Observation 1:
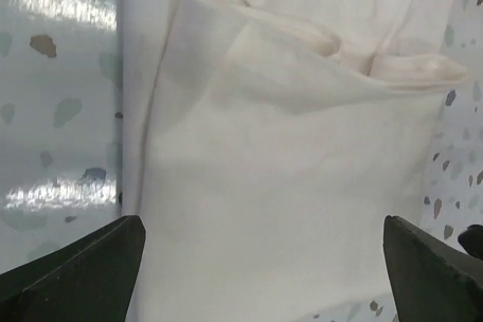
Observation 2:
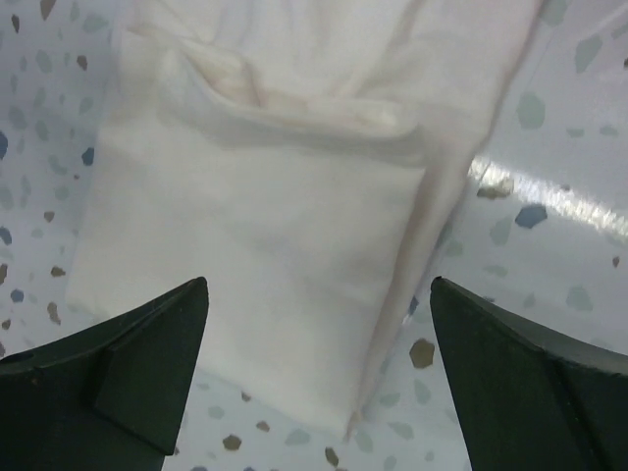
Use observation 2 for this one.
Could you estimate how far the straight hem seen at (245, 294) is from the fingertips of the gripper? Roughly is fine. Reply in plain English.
I'd put it at 120mm.

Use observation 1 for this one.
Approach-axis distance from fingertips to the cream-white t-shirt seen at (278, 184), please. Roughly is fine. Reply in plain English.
85mm in the pointing direction.

